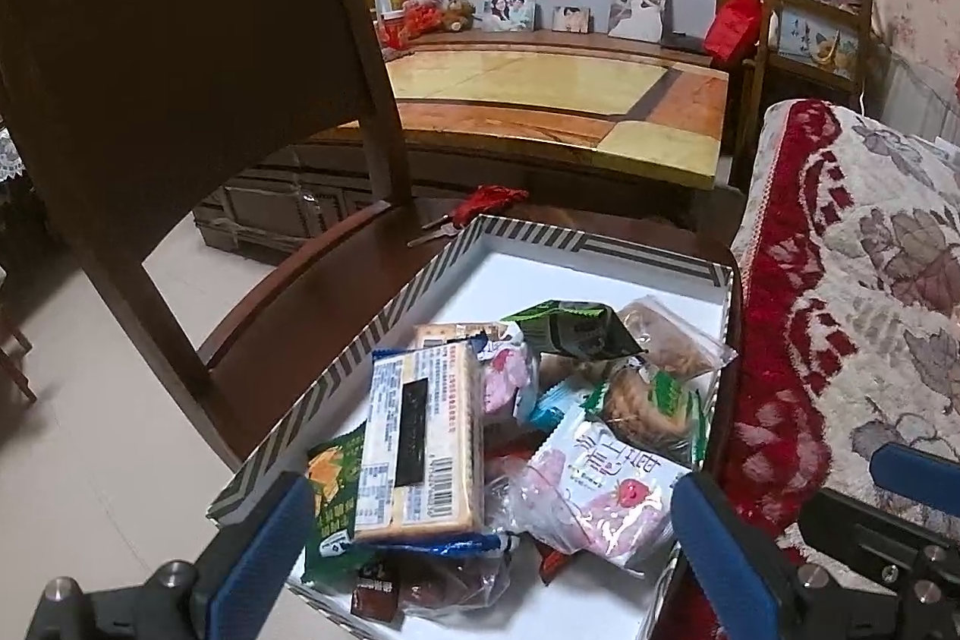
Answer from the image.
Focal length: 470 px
(1) Stitching this image onto the left end of a panorama, would the green-label cookie pack near [650, 408] sit nearer the stitch line than the far edge?
Solution: yes
(2) Approaching the pink strawberry packet near [612, 484] to sweep it apart from the long cracker pack near [423, 454]: come at it from the right or left, in camera terms?
Solution: left
(3) If you reflected this image in a mirror held along its bottom edge, would the reflection show the long cracker pack near [423, 454] to the right or left of the green-label cookie pack near [650, 408]?
Solution: left
